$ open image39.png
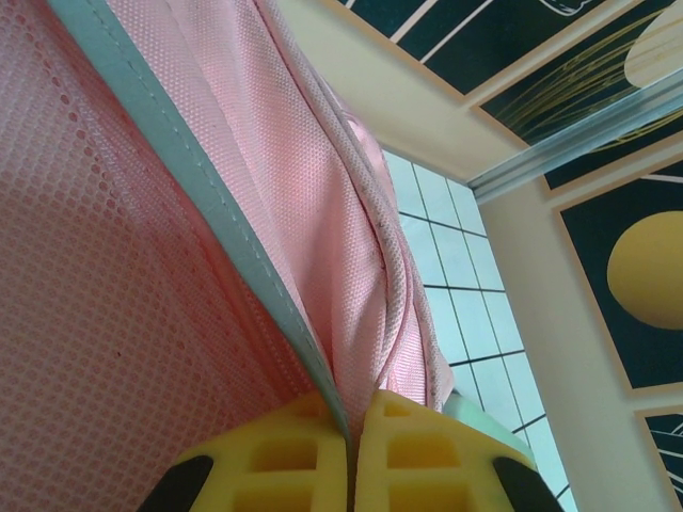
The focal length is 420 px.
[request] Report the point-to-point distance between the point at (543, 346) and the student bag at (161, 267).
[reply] 75.3 cm
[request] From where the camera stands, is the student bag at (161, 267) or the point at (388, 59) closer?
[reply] the student bag at (161, 267)
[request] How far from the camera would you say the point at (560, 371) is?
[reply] 71.4 cm
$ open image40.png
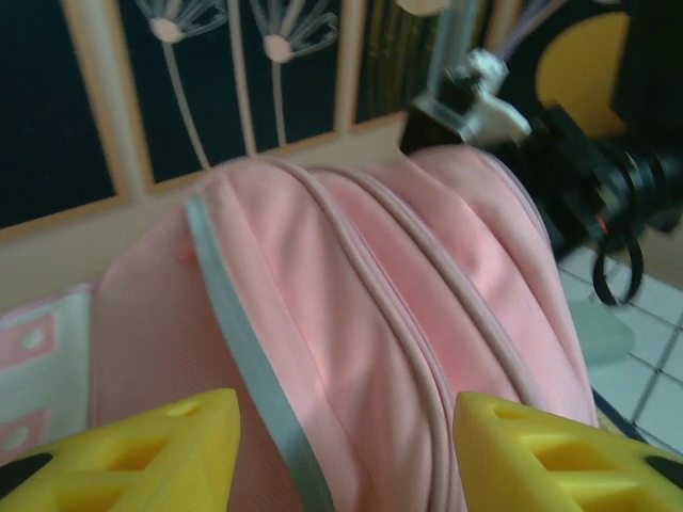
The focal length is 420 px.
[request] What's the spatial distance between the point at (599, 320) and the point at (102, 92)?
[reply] 58.9 cm
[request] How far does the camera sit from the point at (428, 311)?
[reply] 13.5 cm
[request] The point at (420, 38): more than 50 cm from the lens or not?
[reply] yes
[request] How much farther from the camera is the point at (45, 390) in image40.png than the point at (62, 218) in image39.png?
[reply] 10.4 cm
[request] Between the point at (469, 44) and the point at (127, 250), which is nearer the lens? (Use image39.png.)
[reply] the point at (127, 250)
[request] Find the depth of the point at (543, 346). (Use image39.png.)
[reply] 73.7 cm
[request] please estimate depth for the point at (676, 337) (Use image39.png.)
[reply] 61.9 cm
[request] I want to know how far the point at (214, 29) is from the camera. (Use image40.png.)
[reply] 47.1 cm
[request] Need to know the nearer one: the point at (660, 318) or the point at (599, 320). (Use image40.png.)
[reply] the point at (599, 320)
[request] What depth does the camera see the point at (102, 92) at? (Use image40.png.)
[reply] 42.2 cm
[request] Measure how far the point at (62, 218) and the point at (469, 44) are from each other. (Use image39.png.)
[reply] 48.2 cm
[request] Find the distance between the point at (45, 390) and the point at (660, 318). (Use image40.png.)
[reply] 66.7 cm
